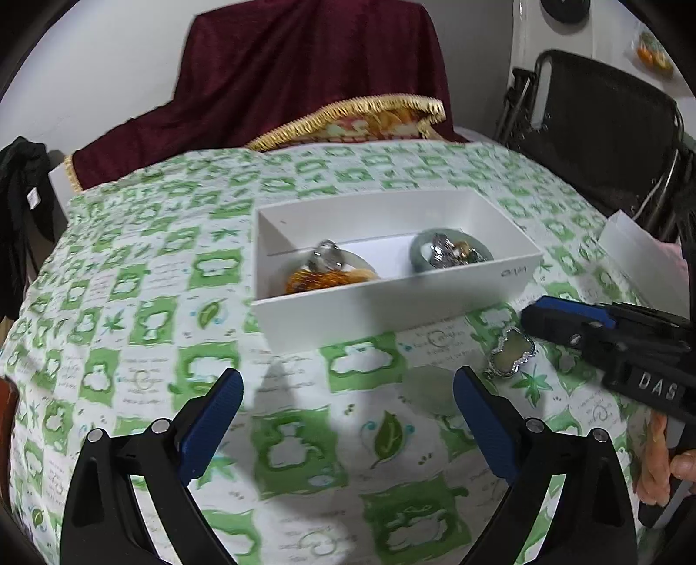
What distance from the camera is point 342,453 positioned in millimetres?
111

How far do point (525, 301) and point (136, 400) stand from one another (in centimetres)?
28.0

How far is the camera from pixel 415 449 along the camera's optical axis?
0.11 m

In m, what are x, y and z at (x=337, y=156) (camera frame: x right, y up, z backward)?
(-0.017, 0.204, -0.354)

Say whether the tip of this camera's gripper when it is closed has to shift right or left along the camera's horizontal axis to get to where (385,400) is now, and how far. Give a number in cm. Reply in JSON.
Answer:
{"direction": "right", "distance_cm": 1.9}

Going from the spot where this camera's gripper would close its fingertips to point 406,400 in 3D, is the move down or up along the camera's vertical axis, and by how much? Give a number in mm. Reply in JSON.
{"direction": "down", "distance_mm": 20}

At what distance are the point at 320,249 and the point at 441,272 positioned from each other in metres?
0.09

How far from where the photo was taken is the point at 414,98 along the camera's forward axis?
0.37 meters

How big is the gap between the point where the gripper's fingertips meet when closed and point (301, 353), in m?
0.03

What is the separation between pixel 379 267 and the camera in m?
0.20

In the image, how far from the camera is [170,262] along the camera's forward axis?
0.646 feet

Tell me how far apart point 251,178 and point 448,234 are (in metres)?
0.26

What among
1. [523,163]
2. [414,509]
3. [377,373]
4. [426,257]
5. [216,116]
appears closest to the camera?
[414,509]

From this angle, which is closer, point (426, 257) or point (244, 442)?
point (244, 442)

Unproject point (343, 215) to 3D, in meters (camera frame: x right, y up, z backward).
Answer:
(-0.004, 0.061, -0.199)

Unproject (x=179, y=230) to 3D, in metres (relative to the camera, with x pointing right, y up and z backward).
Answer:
(-0.175, 0.068, -0.232)

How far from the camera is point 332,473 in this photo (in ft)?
0.34

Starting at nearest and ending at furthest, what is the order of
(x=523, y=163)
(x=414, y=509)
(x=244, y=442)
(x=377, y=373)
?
(x=414, y=509) < (x=244, y=442) < (x=377, y=373) < (x=523, y=163)

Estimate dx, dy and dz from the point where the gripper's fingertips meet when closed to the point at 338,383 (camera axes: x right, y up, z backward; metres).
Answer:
(-0.005, -0.012, -0.006)

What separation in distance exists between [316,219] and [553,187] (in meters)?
0.46

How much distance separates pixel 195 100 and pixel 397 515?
0.50 metres

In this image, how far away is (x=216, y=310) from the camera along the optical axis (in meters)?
0.17

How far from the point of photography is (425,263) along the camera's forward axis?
7.65 inches

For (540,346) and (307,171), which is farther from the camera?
(307,171)

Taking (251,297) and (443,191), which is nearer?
(251,297)

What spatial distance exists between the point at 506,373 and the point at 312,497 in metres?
0.13

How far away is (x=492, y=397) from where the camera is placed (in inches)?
3.24
